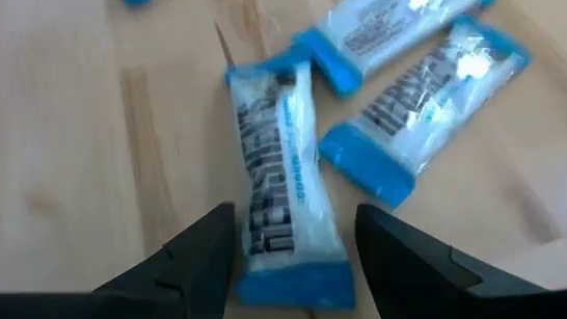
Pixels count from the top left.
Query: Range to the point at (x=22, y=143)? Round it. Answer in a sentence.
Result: It's about 12 cm away.
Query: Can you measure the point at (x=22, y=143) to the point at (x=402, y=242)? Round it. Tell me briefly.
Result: ~13 cm
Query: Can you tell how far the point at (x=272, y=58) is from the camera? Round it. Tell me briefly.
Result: About 13 cm from the camera.
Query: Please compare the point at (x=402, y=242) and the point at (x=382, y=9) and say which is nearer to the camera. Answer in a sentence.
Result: The point at (x=402, y=242) is the nearer one.
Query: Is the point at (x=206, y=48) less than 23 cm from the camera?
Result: yes
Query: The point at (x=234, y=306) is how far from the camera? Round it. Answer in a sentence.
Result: It's about 10 cm away.
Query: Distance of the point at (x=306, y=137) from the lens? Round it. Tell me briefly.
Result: Maybe 11 cm.
